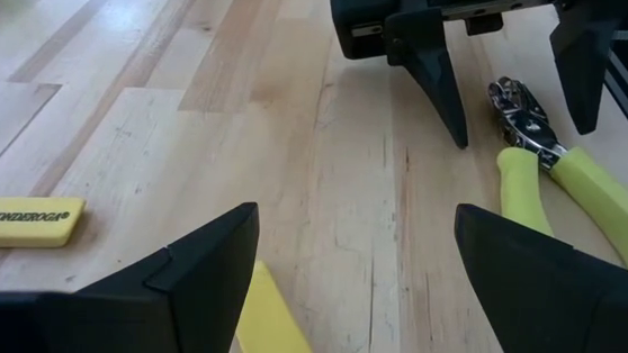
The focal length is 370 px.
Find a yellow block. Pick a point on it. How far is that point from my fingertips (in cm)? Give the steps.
Where the fingertips would meet: pixel (357, 218), depth ~ 11.0 cm
Yellow block: pixel (23, 222), depth ~ 16.3 cm
Forward = object depth - fingertip depth = 16.3 - 11.0 = 5.3 cm
Right of the fingertips ~ -14.6 cm
Down from the fingertips ~ 1.1 cm
Distance = sqrt(forward**2 + right**2 + down**2) = sqrt(5.3**2 + (-14.6)**2 + 1.1**2) = 15.6 cm
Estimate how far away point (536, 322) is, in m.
0.072
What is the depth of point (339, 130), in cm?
21.1
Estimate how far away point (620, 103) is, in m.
0.220
